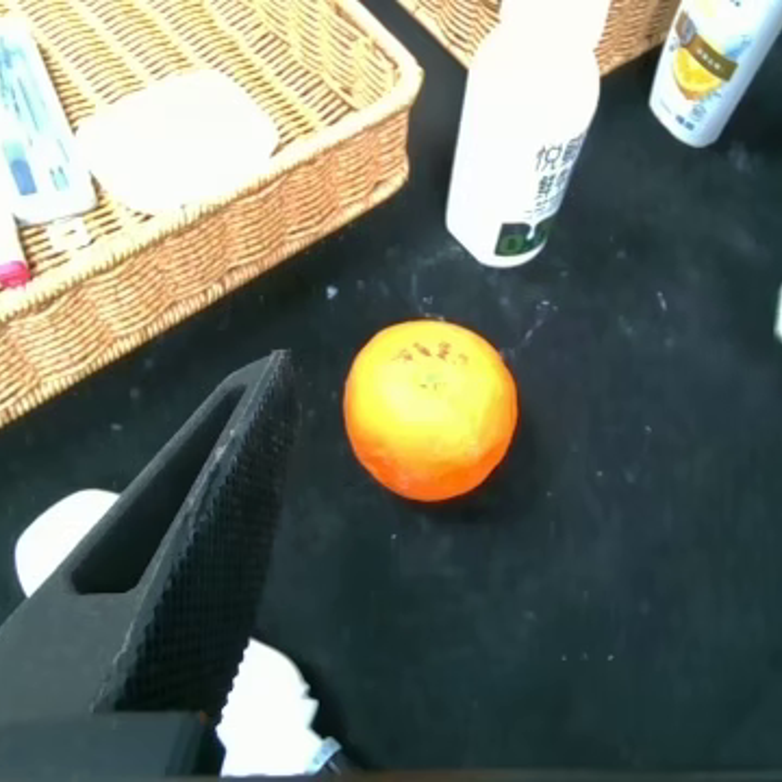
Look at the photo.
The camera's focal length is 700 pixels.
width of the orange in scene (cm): 6.9
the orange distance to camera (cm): 26.6
